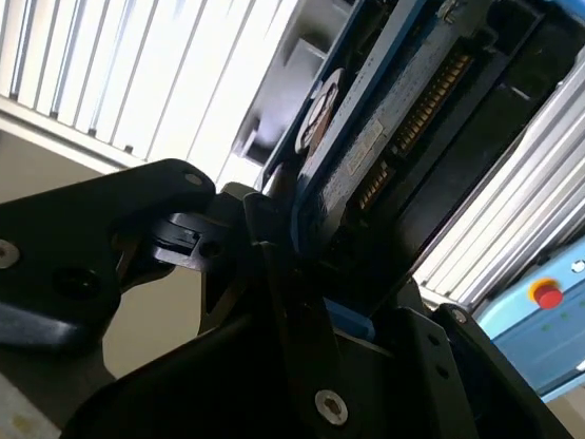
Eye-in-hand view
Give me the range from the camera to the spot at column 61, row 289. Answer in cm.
6.8
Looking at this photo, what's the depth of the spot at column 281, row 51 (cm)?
40.4
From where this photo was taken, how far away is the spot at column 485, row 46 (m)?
0.088
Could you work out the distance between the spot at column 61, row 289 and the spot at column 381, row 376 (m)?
0.066
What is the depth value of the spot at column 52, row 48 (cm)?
41.0
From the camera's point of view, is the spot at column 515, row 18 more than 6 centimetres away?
Yes
